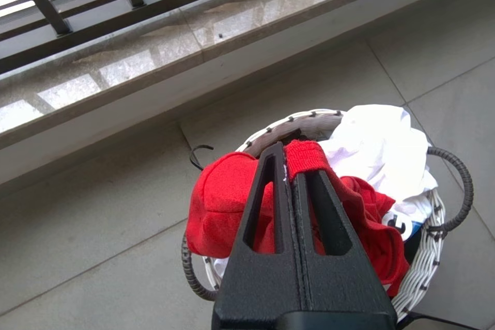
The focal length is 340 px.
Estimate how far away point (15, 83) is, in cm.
57.6
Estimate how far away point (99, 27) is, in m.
0.566
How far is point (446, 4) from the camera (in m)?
1.057
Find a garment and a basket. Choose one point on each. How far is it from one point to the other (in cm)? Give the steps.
Garment: pixel (374, 148), depth ≈ 52.5 cm
Basket: pixel (317, 121), depth ≈ 56.2 cm
Difference across the image ≈ 9.6 cm
Depth difference = 56.2 - 52.5 = 3.7 cm
Total distance = √(difference across the image² + depth difference²) = √(9.6² + 3.7²) = 10.3 cm
